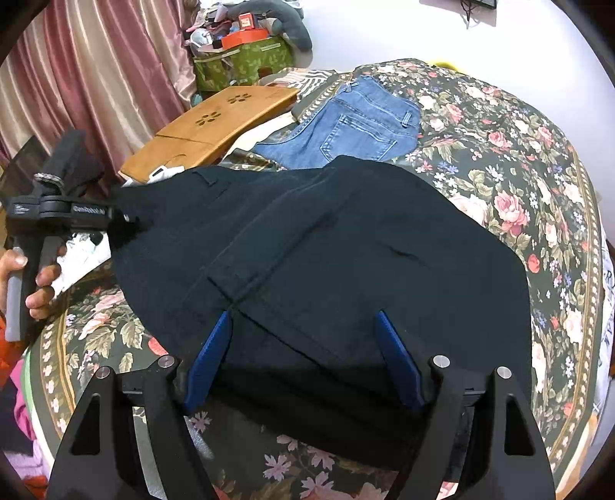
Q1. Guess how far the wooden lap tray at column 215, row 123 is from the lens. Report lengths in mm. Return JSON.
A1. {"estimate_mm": 537}

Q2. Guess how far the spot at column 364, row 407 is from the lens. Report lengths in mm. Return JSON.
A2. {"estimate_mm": 85}

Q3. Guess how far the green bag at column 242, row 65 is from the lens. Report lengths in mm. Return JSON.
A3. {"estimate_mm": 1032}

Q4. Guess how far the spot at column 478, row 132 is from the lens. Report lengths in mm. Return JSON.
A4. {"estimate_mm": 329}

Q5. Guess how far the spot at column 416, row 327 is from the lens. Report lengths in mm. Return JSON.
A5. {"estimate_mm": 112}

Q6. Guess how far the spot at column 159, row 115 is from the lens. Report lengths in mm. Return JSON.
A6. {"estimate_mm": 1138}

